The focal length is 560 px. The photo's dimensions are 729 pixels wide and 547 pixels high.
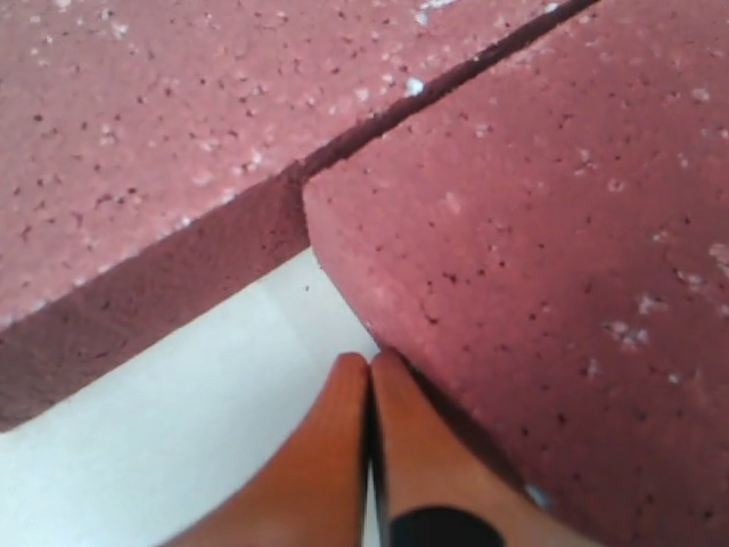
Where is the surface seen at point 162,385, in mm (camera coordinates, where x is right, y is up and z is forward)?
(-49, -34, 138)

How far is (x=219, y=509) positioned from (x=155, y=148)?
6.8cm

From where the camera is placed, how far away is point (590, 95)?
0.11 m

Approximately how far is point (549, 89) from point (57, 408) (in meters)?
0.13

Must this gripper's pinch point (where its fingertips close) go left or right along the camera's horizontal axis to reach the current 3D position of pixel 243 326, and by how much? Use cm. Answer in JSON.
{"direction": "left", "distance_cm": 3.2}

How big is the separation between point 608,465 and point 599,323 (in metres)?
0.02

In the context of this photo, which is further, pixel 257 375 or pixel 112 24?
pixel 257 375

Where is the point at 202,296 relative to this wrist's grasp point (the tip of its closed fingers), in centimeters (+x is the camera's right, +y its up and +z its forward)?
(-4.0, 2.0, 1.4)

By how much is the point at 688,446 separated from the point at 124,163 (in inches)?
4.27

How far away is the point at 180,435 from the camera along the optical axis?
134mm

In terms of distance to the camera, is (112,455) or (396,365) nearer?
(396,365)

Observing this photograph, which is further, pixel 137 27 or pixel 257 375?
pixel 257 375

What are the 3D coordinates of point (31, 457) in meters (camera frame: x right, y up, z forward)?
(-0.077, -0.049, 0.131)

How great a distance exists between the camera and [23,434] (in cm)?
13.3

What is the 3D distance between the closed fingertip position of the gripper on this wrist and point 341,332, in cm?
2.7

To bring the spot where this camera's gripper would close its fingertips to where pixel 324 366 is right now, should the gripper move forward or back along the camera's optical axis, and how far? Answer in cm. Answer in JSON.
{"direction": "forward", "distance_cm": 2.1}

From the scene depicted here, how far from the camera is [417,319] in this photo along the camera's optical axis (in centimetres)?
9.8

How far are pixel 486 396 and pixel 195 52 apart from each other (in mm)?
87

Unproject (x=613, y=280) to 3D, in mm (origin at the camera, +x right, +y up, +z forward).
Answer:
(44, -6, 100)

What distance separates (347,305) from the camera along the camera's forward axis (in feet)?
0.48

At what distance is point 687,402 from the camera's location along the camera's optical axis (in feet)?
0.30

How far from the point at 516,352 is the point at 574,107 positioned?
0.167 ft

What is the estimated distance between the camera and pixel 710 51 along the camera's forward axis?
117mm

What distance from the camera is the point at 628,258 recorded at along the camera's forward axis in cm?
10.1

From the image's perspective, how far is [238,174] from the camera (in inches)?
4.15
